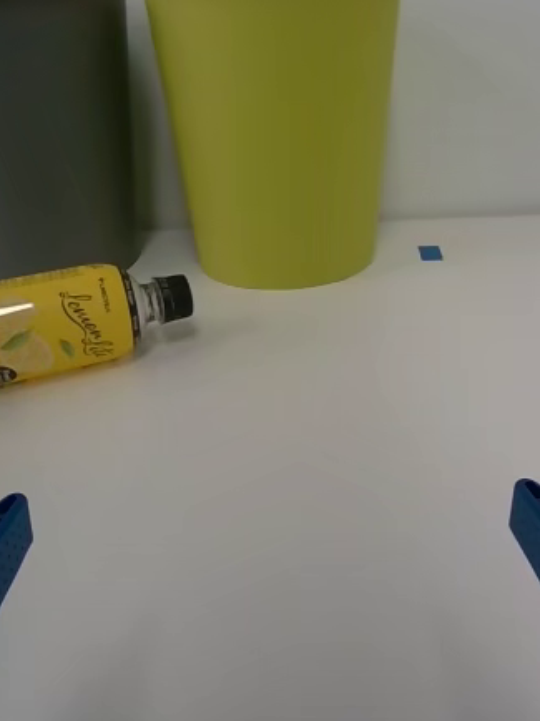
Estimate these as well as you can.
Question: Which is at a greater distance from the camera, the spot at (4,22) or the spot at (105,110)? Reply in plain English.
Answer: Probably the spot at (105,110).

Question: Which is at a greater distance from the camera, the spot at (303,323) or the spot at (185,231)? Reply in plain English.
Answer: Probably the spot at (185,231).

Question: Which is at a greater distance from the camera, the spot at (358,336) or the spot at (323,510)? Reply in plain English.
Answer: Probably the spot at (358,336).

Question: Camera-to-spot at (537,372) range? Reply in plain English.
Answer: Roughly 39.7 cm.

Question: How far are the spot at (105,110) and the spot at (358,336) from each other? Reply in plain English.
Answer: ~27.3 cm

